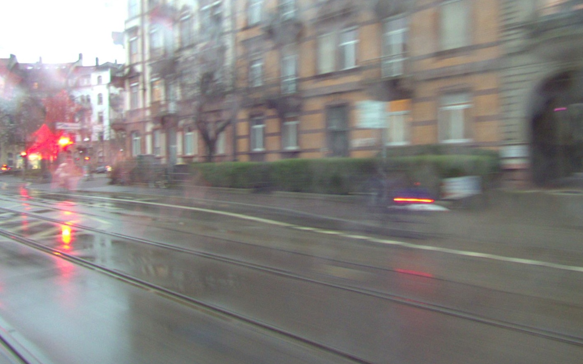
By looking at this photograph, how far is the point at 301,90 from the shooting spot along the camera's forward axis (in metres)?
21.1

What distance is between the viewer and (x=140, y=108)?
31.9m

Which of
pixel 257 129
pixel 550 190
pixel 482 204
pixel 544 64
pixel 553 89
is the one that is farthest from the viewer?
pixel 257 129

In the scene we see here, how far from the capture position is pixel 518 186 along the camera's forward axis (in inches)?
555

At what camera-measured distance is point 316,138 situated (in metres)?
21.0

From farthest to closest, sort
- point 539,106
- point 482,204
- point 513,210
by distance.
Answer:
point 539,106, point 482,204, point 513,210

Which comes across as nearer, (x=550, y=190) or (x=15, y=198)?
(x=550, y=190)

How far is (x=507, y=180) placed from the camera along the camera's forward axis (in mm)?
15015

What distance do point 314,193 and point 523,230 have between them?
7.33 meters

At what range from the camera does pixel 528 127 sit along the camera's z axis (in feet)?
48.9

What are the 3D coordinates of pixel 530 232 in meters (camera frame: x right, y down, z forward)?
(4.28, 0.87, 7.54)

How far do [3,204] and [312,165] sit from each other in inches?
442

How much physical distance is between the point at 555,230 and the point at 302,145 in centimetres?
1482

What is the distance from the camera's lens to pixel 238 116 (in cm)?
2464

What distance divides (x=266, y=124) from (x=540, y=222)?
16.6 metres

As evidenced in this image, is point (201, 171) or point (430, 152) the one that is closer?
point (430, 152)

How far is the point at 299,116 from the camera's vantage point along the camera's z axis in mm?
21469

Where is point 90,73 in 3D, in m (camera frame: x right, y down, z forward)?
(-37.46, -19.60, 75.07)

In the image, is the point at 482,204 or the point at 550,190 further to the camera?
the point at 550,190

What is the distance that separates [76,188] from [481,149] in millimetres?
20842

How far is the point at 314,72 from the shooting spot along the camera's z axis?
20582mm

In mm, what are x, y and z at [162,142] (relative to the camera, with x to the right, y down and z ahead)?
(-9649, -2902, 30404)

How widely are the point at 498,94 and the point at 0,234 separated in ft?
52.2
